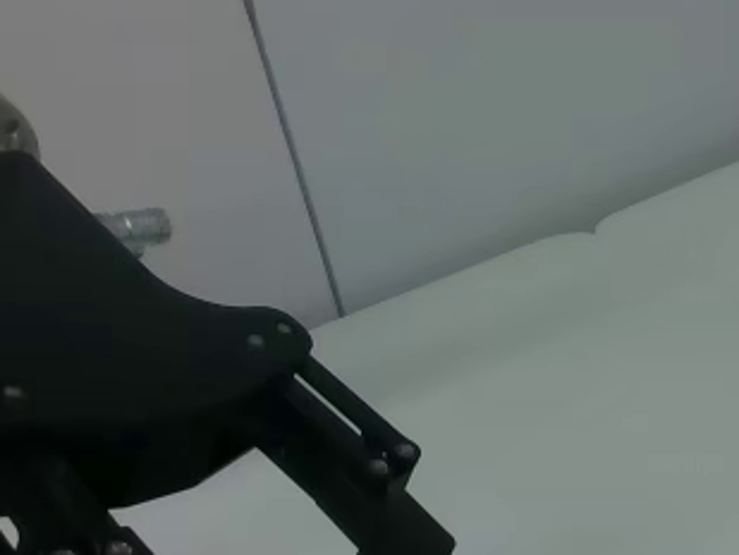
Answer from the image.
1. checking depth order, point <737, 264> or point <711, 123> nearer the camera?
Point <737, 264>
2. checking depth order, point <252, 336> or point <359, 321> nearer the camera?
Point <252, 336>
3. Say the depth of point <345, 132>.
34.1 inches
